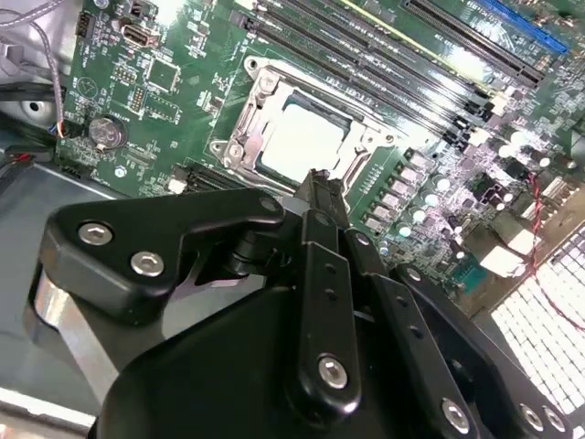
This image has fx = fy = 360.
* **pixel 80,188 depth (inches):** 9.5
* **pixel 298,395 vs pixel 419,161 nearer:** pixel 298,395
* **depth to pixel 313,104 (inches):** 8.4
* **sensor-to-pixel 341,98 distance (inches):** 8.4
